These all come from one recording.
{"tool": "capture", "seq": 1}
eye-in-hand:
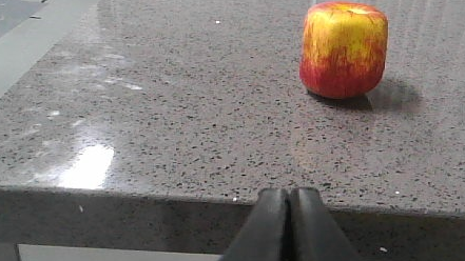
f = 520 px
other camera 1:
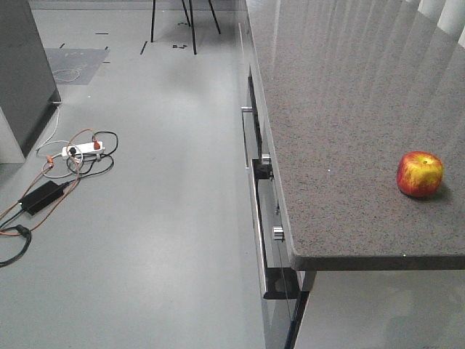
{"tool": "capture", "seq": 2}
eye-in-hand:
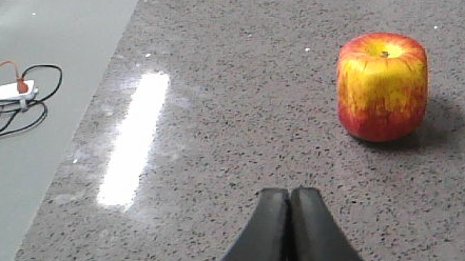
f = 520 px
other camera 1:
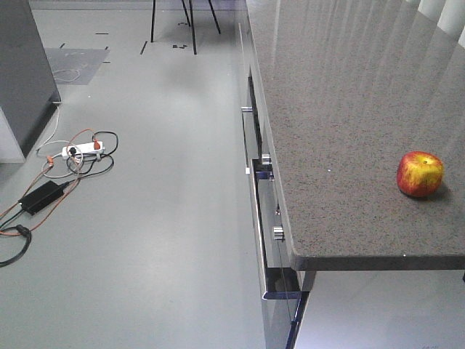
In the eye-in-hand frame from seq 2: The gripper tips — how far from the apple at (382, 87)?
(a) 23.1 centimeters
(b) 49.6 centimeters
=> a
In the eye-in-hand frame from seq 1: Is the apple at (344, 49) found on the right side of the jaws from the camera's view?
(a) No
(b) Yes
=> b
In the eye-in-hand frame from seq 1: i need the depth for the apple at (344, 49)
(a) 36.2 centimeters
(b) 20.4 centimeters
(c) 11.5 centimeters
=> a
